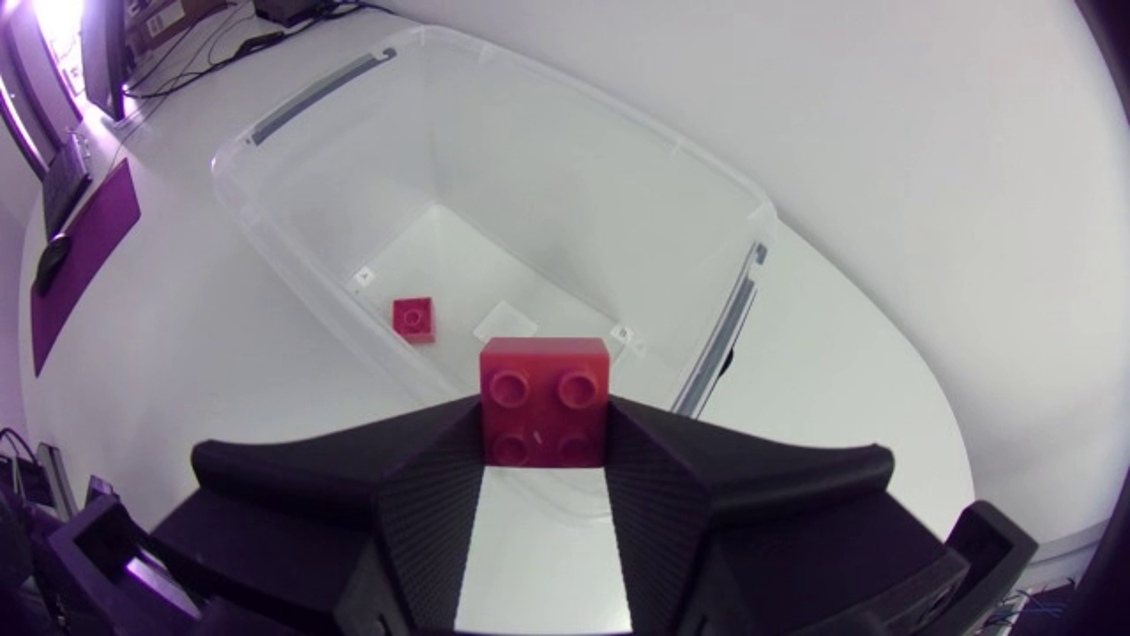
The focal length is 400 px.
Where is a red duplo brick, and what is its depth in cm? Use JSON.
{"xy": [414, 318], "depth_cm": 30.5}
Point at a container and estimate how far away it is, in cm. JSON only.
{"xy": [452, 179], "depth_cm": 33.9}
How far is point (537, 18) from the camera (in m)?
0.457
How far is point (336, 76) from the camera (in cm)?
21.2
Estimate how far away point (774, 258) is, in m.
0.404
